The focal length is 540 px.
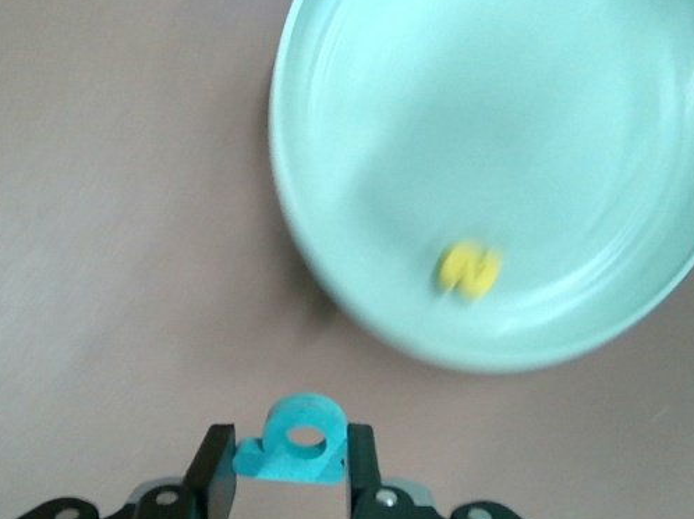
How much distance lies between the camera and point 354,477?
0.419 feet

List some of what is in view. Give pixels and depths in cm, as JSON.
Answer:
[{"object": "green plate", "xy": [507, 91], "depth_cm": 22.7}]

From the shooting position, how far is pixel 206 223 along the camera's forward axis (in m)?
0.219

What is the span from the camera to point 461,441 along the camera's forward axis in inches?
10.26

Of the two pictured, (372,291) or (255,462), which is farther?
(372,291)

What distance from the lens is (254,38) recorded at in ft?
0.685

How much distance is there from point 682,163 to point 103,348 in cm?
26.3

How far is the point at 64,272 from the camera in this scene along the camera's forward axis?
21.2 cm

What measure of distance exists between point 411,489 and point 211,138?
164 millimetres

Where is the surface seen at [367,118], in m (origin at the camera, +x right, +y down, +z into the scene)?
(0.008, -0.056, 0.217)

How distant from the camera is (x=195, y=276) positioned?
0.222 metres

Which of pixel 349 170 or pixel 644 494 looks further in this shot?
pixel 644 494

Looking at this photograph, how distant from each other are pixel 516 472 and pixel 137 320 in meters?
0.196

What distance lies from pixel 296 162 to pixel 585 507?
0.764 ft

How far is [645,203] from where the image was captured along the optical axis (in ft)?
0.806

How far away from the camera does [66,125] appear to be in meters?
0.202

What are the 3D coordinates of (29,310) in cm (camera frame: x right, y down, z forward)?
(-12.8, 2.1, 21.2)

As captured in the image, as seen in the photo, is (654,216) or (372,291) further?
(654,216)
